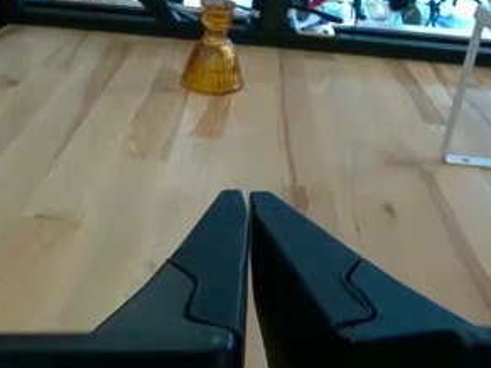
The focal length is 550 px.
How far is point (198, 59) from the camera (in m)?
0.590
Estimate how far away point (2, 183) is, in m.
0.405
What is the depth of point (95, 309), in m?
0.300
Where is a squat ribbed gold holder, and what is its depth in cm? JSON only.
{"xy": [211, 76], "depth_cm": 58.3}
